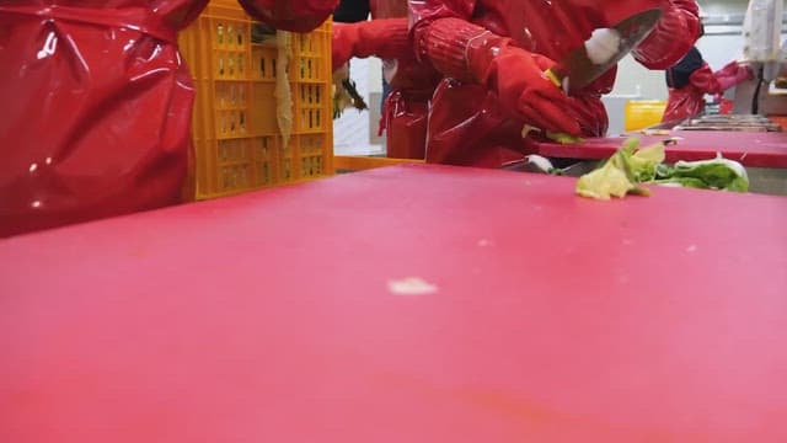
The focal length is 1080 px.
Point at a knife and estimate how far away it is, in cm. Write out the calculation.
Location: (603, 51)
Edges: (555, 84), (660, 10)
Span in the image = √((660 - 555)² + (84 - 10)²) = 128 px
Real span ≈ 19.7 cm
Distance from the camera = focal length × real span / span in the image = 1080 × 19.7 / 128 = 166.2 cm
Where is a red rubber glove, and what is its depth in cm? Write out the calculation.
Location: (501, 73)
Edges: (429, 26), (579, 128)
Span in the image = √((579 - 429)² + (128 - 26)²) = 181 px
Real span ≈ 29.4 cm
Distance from the camera = focal length × real span / span in the image = 1080 × 29.4 / 181 = 175.4 cm
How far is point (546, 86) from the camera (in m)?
1.708
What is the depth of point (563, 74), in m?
1.706
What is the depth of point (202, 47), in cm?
153.7
